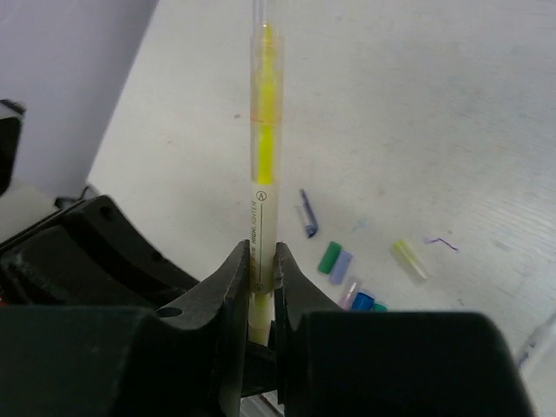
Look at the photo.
Along the camera's viewing axis, the spot at <85, 196> is 60.2 cm out.
From the viewpoint of this photo, the spot at <50, 181> is 57.9 cm away.
The camera's distance to the spot at <105, 129> comes out to 60.0 cm.
From where the picture was taken, the spot at <382, 337> is about 3.3 cm away.
The Euclidean distance from the spot at <382, 337> to the spot at <382, 309> measures 28.4 cm.
Out of the spot at <140, 277> and the spot at <382, 309>, the one further from the camera is the spot at <382, 309>.
The z-distance from the camera to the spot at <88, 181> is 56.7 cm.
